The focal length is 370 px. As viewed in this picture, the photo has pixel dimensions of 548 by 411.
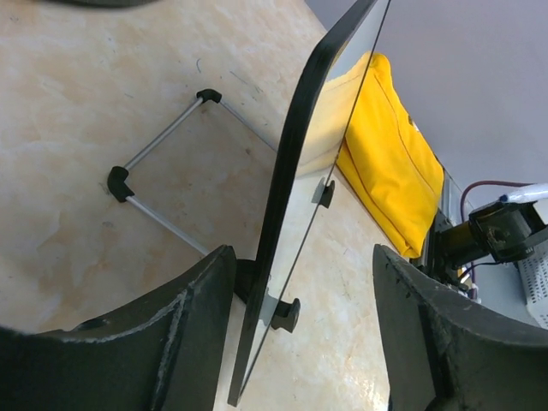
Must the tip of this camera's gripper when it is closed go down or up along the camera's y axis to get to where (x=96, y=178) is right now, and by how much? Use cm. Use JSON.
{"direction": "up", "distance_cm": 3.7}

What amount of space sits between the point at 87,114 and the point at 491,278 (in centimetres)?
76.0

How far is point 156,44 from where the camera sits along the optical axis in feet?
1.147

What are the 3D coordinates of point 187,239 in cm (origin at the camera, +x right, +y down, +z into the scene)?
(-6.3, 2.5, 27.5)

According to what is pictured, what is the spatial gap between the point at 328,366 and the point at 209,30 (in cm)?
37.3

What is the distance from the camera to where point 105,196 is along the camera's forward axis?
0.250 m

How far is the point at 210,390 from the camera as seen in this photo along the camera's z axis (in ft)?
0.369

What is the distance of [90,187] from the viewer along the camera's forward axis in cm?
24.6

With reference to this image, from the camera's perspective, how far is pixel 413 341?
0.287 feet

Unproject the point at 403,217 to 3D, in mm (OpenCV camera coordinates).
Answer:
(176, 16, 490)

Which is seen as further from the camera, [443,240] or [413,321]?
[443,240]

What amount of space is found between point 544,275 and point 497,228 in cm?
43.8

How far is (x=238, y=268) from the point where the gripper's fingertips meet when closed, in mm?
153

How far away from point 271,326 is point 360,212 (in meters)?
0.232

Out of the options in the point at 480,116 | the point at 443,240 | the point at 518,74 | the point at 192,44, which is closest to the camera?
the point at 192,44

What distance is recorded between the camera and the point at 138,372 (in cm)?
6.4

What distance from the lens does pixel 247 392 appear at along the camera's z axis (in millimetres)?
253

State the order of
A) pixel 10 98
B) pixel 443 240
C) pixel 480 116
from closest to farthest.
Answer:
pixel 10 98, pixel 443 240, pixel 480 116

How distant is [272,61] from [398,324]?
0.455 m

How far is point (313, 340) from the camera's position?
1.044ft

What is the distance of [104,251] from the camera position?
0.234m

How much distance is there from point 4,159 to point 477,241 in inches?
21.92

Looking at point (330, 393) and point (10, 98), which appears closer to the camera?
point (10, 98)

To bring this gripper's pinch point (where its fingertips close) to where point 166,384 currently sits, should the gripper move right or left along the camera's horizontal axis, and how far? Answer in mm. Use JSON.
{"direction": "left", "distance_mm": 33}

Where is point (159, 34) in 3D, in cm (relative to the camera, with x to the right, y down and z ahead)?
(-10.9, -16.3, 36.0)

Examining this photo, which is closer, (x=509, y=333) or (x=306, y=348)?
(x=509, y=333)

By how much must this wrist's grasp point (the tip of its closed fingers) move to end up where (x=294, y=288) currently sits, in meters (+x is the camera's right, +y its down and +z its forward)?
(0.008, 0.055, 0.183)
